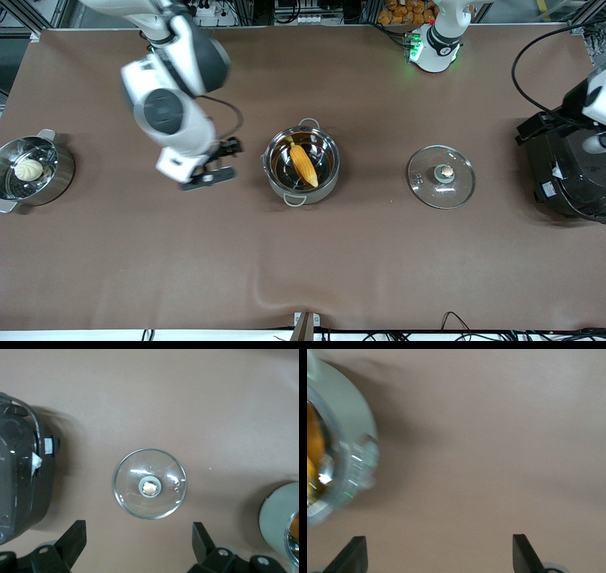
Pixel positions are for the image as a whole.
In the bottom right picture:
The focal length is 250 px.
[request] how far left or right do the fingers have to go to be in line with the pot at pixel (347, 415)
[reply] 133 mm left
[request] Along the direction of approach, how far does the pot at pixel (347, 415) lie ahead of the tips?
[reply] 175 mm
